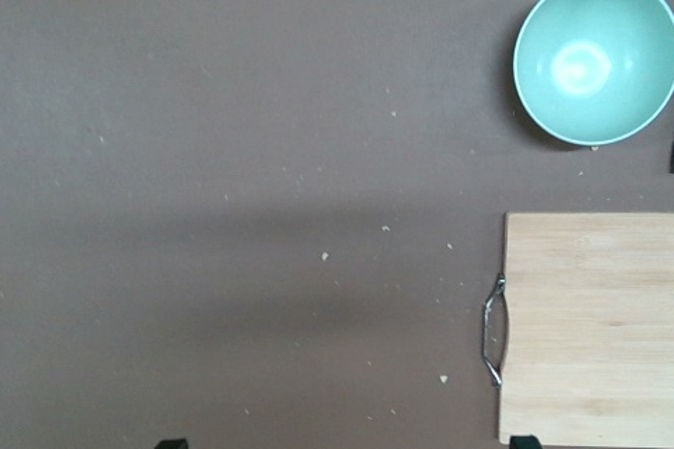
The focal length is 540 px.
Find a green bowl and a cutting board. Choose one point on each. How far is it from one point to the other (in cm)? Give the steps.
Green bowl: at (597, 63), depth ≈ 47.2 cm
Cutting board: at (631, 340), depth ≈ 51.7 cm
Gap in the image plane ≈ 25.5 cm
Depth gap = 51.7 - 47.2 = 4.5 cm
Distance = √(gap in the image plane² + depth gap²) = √(25.5² + 4.5²) = 25.9 cm
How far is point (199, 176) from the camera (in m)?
0.52
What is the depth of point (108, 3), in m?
0.50
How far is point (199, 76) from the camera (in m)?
0.51
